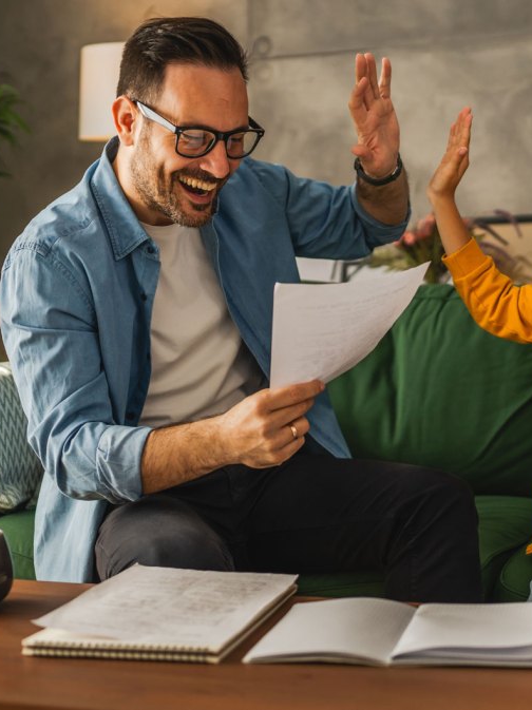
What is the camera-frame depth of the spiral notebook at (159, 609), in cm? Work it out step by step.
Edge pixels: (23, 652), (297, 578)
Physical size across the view ≈ 29.1 cm
Size in the image = √((297 − 23)² + (652 − 578)²) = 284 px
Focal length ≈ 1140 px
Depth = focal length × physical size / size in the image = 1140 × 29.1 / 284 = 116.8 cm
